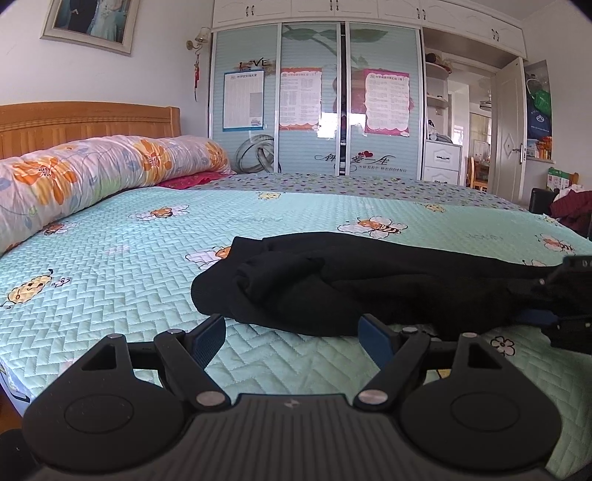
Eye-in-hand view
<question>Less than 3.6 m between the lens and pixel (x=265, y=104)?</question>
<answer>Yes</answer>
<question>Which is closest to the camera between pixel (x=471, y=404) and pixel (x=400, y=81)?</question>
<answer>Pixel (x=471, y=404)</answer>
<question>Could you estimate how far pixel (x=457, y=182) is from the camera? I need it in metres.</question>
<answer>About 2.24 m</answer>
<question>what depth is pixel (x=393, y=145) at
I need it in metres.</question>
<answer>About 2.26 m</answer>
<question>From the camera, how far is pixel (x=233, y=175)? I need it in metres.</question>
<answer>About 1.65 m</answer>
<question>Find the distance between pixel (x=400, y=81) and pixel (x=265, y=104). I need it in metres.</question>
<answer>About 1.30 m</answer>
